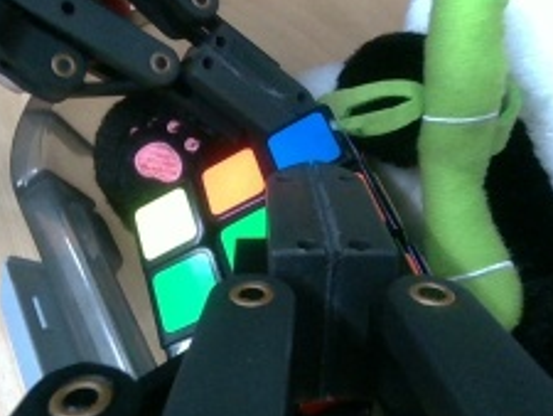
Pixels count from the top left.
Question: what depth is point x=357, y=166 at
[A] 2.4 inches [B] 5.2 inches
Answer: B

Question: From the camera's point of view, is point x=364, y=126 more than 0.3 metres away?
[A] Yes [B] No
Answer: B

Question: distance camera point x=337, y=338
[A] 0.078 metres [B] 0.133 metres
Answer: A

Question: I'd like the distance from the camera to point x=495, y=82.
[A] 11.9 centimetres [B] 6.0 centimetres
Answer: A

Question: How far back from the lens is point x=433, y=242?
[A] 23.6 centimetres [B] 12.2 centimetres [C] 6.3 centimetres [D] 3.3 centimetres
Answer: B

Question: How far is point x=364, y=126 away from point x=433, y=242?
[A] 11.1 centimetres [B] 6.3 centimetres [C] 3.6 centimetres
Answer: C

